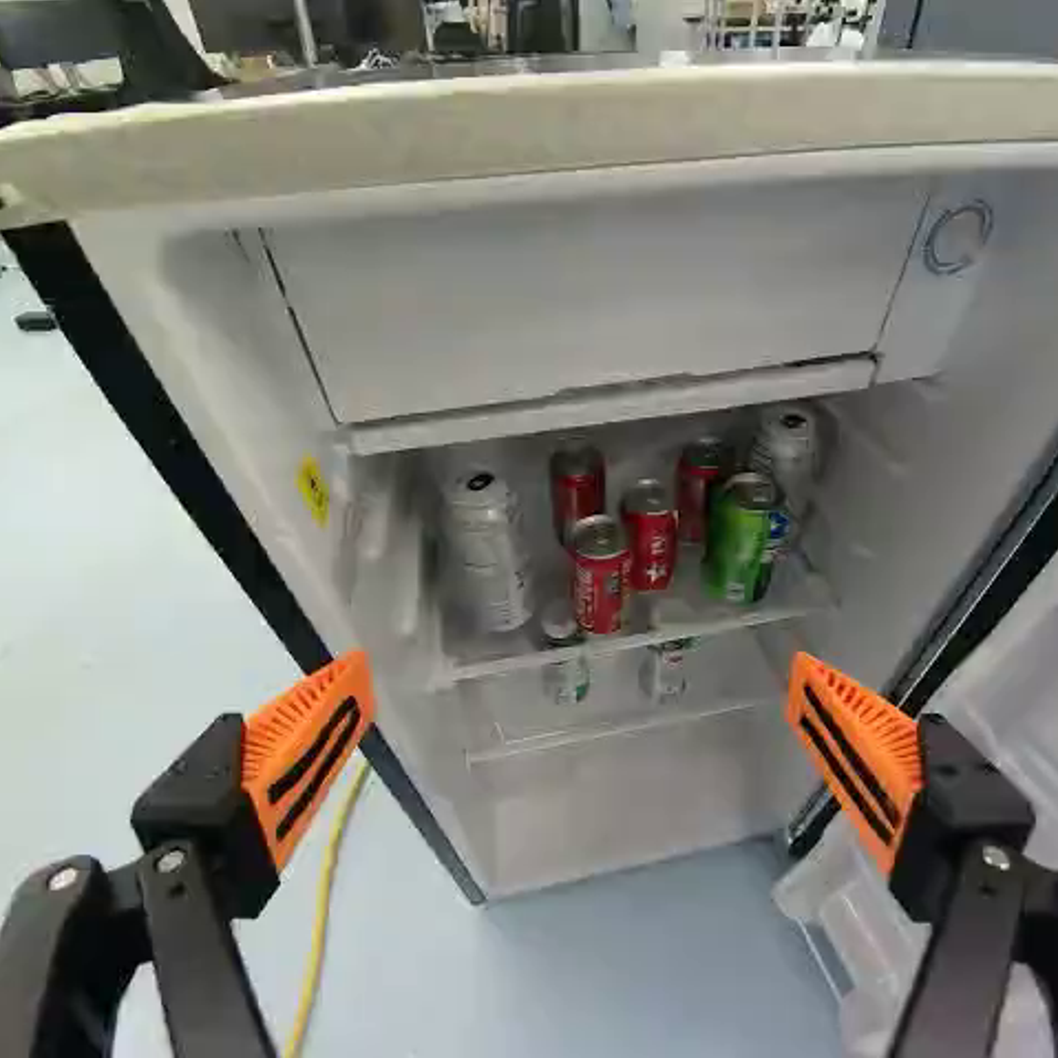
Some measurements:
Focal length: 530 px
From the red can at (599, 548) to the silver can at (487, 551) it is 93 millimeters.
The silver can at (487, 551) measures 58 millimeters across.
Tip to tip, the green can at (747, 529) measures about 120 millimeters.
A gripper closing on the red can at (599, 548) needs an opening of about 47 millimeters.
